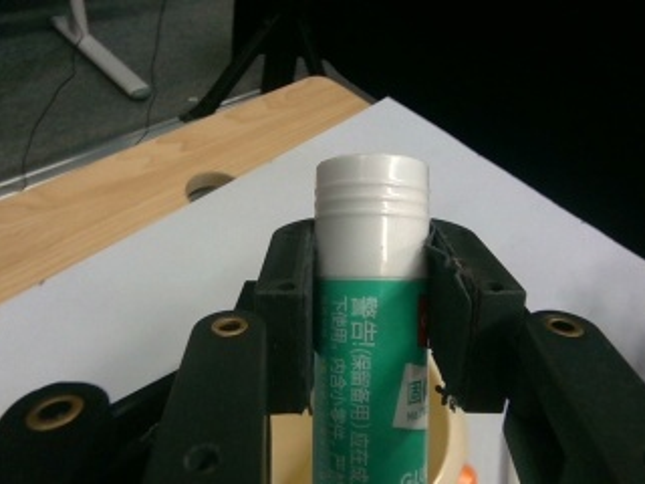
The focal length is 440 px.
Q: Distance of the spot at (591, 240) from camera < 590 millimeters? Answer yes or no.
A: Yes
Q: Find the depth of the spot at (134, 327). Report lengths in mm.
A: About 261 millimeters
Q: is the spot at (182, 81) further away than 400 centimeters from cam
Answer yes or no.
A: No
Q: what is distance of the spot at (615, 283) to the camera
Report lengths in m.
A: About 0.39 meters
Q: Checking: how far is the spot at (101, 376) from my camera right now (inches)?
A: About 9 inches
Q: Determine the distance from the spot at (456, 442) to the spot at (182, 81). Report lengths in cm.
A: About 165 centimeters
